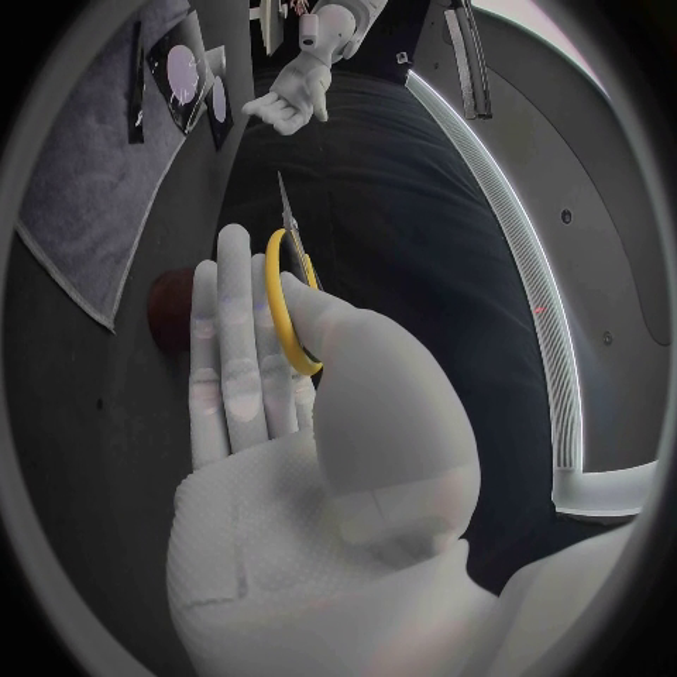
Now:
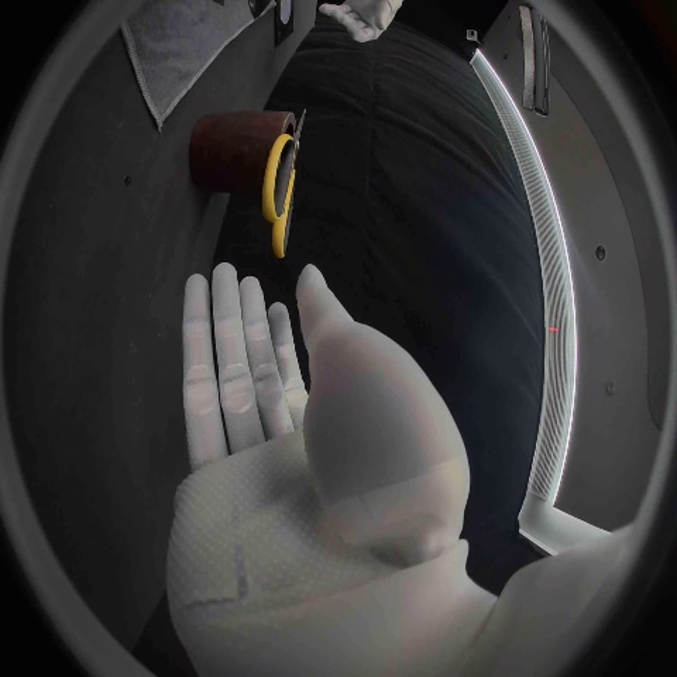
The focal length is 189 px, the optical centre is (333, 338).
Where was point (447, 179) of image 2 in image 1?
[409, 215]
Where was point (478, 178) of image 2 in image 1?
[437, 199]
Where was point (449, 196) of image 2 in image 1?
[414, 231]
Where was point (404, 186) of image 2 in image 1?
[369, 240]
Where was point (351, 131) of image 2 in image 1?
[309, 201]
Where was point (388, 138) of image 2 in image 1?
[345, 196]
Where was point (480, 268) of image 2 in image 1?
[458, 289]
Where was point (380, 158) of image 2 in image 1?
[341, 220]
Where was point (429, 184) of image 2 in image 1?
[392, 227]
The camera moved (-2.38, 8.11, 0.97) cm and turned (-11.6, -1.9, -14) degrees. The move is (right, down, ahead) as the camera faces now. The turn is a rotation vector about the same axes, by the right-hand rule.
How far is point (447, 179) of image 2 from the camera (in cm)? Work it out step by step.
Match in image 1: (409, 215)
Lens distortion: too large to triangulate
Depth ~ 73.1 cm
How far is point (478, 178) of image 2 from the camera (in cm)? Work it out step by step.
Match in image 1: (437, 199)
Lens distortion: too large to triangulate
Depth ~ 77.3 cm
